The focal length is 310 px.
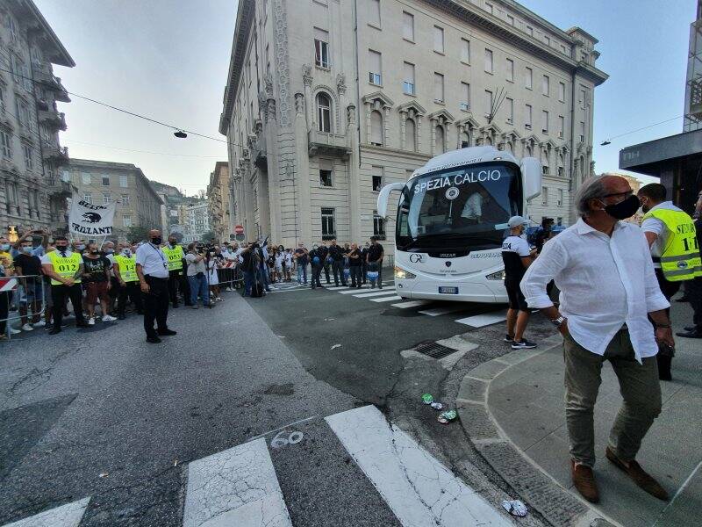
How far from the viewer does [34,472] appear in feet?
7.73

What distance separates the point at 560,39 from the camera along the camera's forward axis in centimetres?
3381

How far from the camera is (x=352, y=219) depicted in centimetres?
2153

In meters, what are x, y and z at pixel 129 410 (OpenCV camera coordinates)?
(-2.28, 1.51, 3.23)

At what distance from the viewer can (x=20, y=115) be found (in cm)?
2555

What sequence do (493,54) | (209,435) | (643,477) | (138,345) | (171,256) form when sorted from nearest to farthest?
1. (643,477)
2. (209,435)
3. (138,345)
4. (171,256)
5. (493,54)

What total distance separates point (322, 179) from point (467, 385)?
19.2 m

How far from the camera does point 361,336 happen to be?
5.46 metres

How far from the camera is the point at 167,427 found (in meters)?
2.90

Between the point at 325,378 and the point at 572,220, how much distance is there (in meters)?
41.3

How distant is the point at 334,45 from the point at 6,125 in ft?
81.4

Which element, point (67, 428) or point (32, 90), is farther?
point (32, 90)

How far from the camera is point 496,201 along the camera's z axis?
6.40m

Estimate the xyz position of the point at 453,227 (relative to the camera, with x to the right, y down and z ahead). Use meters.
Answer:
(2.19, -0.78, 6.73)

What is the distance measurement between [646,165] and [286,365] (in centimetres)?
1369

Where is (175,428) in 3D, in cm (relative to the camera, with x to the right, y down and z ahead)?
(-161, 151, 288)

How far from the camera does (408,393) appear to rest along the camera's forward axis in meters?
3.44

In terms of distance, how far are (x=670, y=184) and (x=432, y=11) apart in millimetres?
21498

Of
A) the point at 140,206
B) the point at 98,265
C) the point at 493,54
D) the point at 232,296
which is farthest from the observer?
the point at 140,206

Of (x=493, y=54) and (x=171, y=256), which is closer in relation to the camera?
(x=171, y=256)

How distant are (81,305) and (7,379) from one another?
3036mm

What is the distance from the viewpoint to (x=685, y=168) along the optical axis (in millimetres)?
10188

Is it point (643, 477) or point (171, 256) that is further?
point (171, 256)
